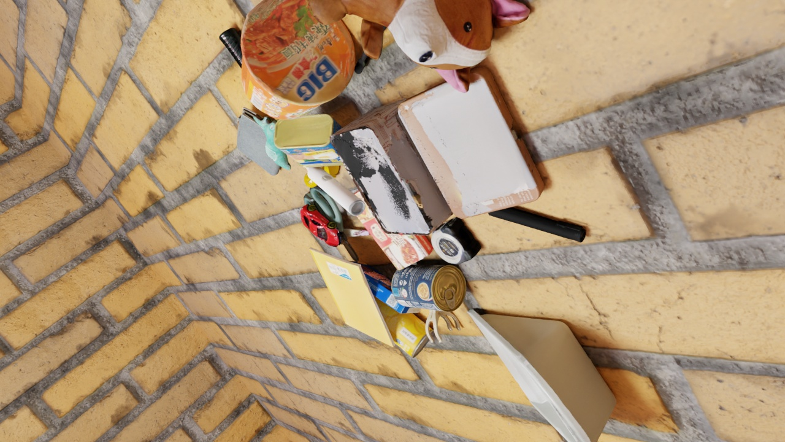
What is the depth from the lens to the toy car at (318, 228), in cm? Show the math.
Edge pixels: (300, 209), (341, 244)
Physical size parallel to the image plane ≈ 10.1 cm
Apparent size = √((341 - 300)² + (244 - 209)²) = 54 px
Focal length ≈ 560 px
Depth = focal length · physical size / apparent size = 560 · 10.1 / 54 = 104.7 cm
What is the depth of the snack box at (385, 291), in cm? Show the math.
Edge pixels: (359, 264), (407, 313)
Physical size parallel to the image plane ≈ 12.8 cm
Apparent size = √((407 - 359)² + (313 - 264)²) = 69 px
Depth = focal length · physical size / apparent size = 560 · 12.8 / 69 = 103.9 cm
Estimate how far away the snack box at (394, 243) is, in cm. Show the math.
Edge pixels: (366, 206), (412, 264)
Physical size parallel to the image plane ≈ 12.2 cm
Apparent size = √((412 - 366)² + (264 - 206)²) = 74 px
Depth = focal length · physical size / apparent size = 560 · 12.2 / 74 = 92.3 cm
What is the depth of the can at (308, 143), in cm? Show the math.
Edge pixels: (274, 129), (339, 129)
Physical size parallel to the image plane ≈ 9.9 cm
Apparent size = 339 - 274 = 65 px
Depth = focal length · physical size / apparent size = 560 · 9.9 / 65 = 85.3 cm
